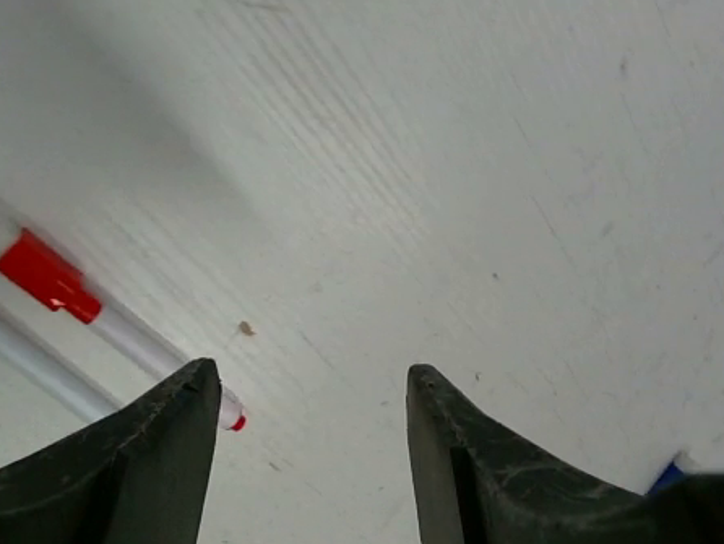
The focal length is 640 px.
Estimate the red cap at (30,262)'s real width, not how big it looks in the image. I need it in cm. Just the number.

1.5

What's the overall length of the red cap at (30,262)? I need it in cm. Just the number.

3.2

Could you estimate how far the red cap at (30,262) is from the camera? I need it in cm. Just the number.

19.2

